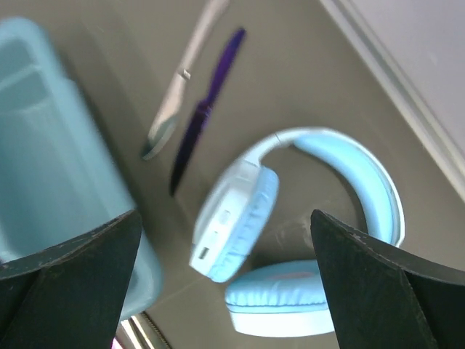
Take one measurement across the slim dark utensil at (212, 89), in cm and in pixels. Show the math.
True size ≈ 20.8 cm
Opposite edges: (169, 187), (239, 29)
Size in the image = √((239 − 169)² + (187 − 29)²) = 173 px
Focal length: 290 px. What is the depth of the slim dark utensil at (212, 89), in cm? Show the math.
Distance = focal length × true size / size in the image = 290 × 20.8 / 173 = 34.9 cm
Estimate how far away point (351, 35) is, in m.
0.33
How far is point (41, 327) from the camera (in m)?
0.07
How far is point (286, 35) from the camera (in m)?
0.34
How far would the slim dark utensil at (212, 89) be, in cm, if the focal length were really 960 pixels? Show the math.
Distance = focal length × true size / size in the image = 960 × 20.8 / 173 = 115.4 cm
